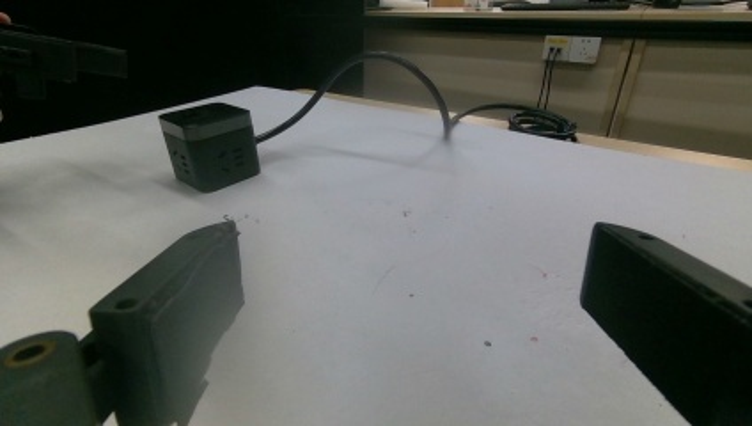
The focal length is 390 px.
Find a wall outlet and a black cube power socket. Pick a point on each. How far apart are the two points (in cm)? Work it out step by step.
Wall outlet: at (584, 45), depth ≈ 123.4 cm
Black cube power socket: at (208, 130), depth ≈ 29.8 cm
Difference in the image plane ≈ 93.3 cm
Depth difference = 123.4 - 29.8 = 93.6 cm
Distance = √(difference in the image plane² + depth difference²) = √(93.3² + 93.6²) = 132.2 cm
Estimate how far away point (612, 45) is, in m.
1.213
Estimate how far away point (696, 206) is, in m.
0.273
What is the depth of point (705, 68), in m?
1.109
